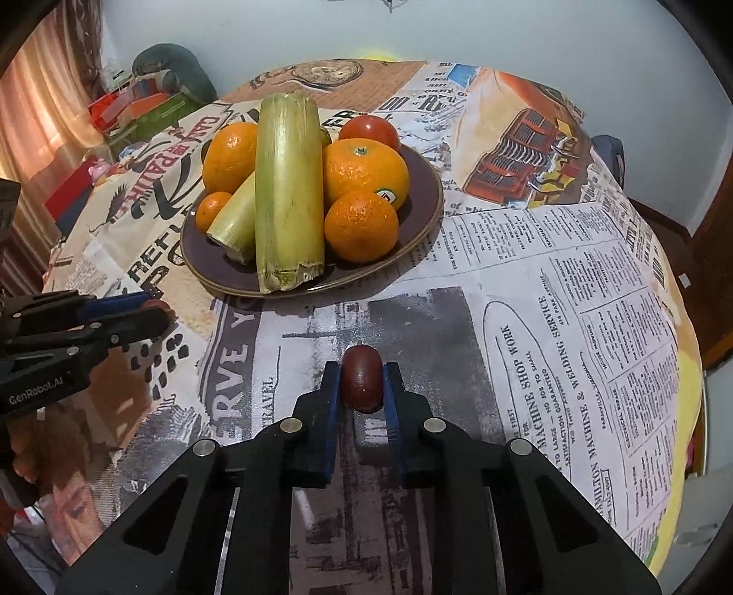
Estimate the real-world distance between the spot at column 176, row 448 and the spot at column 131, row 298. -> 10.3 centimeters
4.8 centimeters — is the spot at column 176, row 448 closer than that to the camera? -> no
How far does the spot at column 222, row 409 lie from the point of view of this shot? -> 11.7 centimeters
